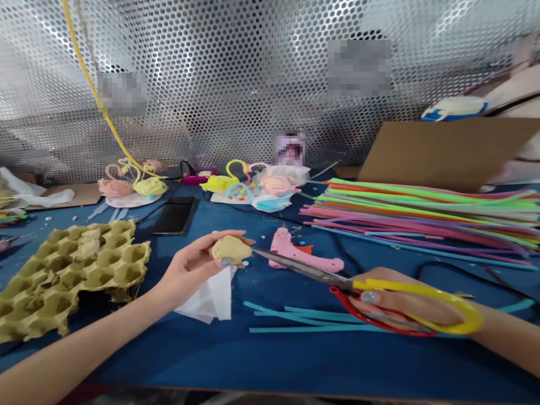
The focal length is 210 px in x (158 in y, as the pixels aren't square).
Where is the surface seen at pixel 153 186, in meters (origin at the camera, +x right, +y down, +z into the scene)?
(-0.303, -0.058, 0.493)

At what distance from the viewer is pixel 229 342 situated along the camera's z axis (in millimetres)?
236

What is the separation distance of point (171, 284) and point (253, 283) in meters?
0.143

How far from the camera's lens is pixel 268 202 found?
1.445 ft

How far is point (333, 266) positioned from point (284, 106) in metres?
0.464

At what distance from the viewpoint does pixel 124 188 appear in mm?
493

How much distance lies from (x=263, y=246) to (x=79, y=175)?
0.677 m

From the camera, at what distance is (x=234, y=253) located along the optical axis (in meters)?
0.225

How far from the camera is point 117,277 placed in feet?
0.888

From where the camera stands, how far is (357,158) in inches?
26.04

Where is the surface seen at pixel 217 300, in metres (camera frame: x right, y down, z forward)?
(-0.073, 0.185, 0.271)

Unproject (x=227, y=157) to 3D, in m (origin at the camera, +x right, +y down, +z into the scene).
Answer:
(-0.126, -0.172, 0.601)

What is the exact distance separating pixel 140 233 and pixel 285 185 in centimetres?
36.3

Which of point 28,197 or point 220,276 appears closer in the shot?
point 220,276

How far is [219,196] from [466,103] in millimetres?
484

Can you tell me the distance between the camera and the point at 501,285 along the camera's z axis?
35.9 cm

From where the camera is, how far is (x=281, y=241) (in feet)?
1.241

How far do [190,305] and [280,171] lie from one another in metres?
0.465

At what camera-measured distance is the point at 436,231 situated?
42.5cm
